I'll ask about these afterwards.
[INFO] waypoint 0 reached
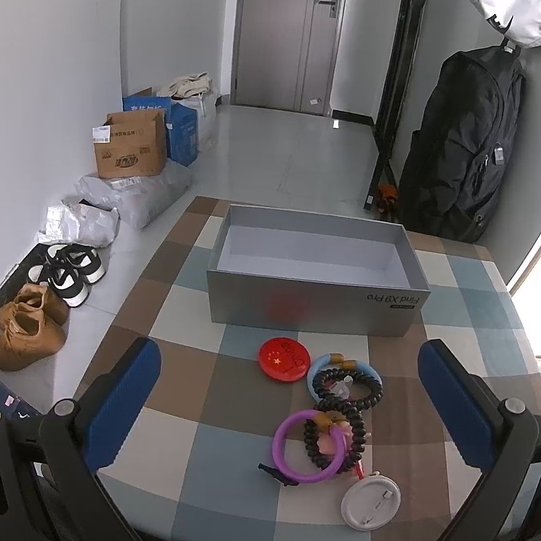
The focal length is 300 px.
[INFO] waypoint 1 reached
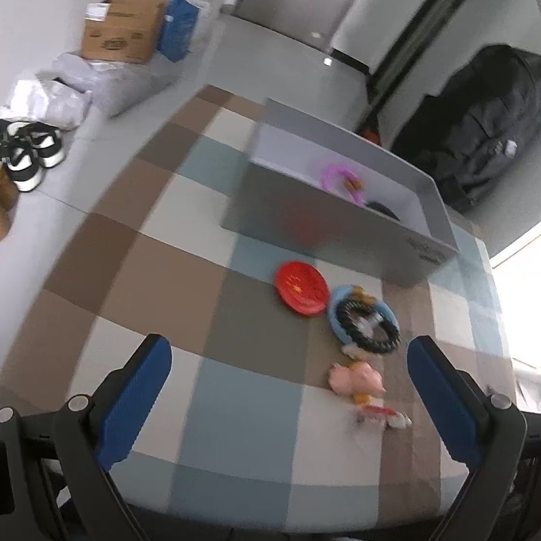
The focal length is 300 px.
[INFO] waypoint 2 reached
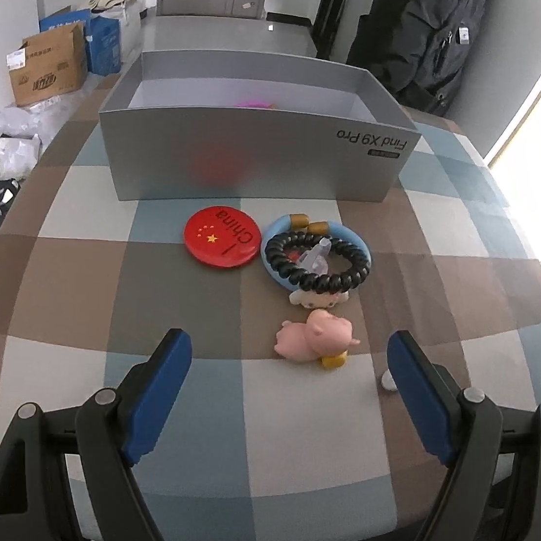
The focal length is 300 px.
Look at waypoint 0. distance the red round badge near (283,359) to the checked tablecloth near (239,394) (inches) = 1.8
